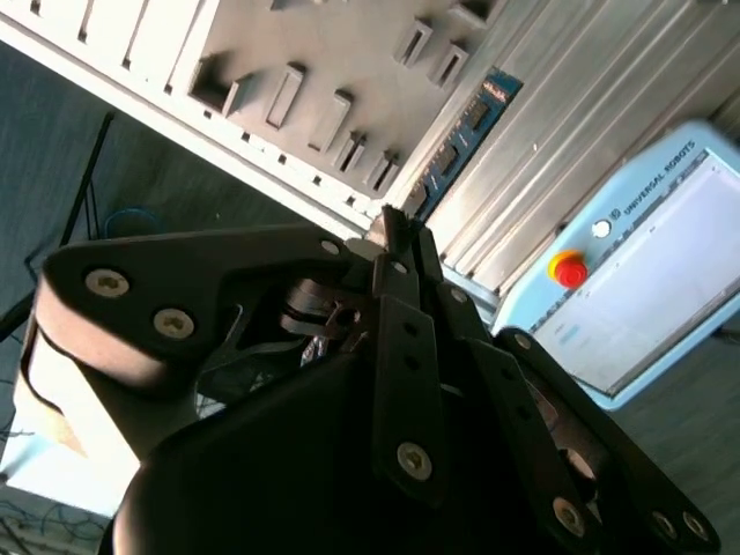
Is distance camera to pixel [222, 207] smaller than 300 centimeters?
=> yep
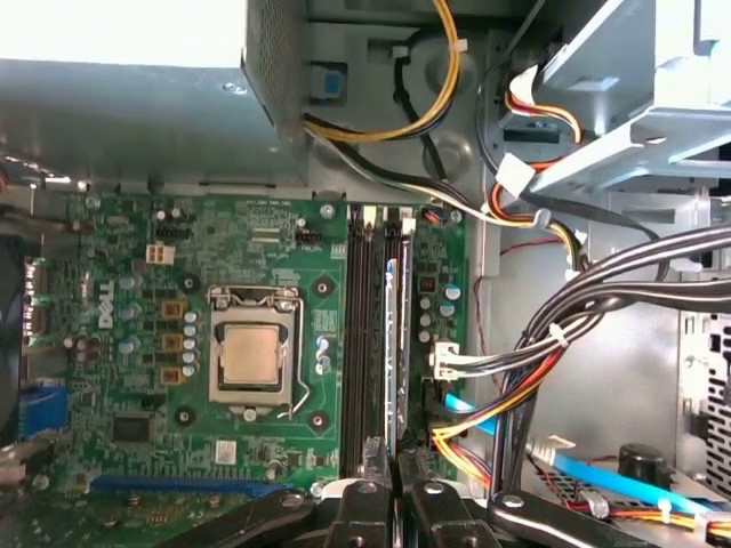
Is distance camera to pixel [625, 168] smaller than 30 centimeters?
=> yep
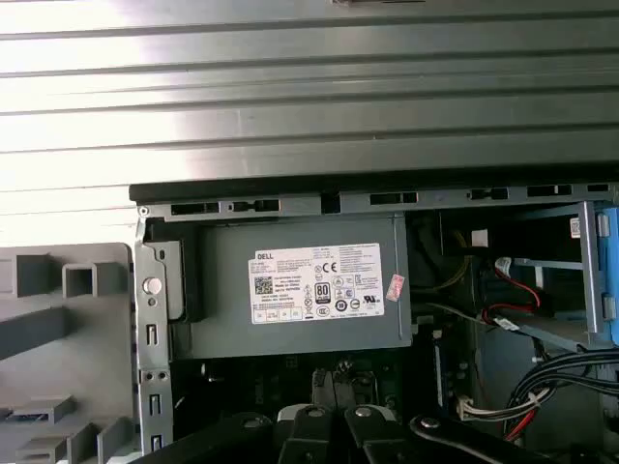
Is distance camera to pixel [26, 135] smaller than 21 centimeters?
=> nope
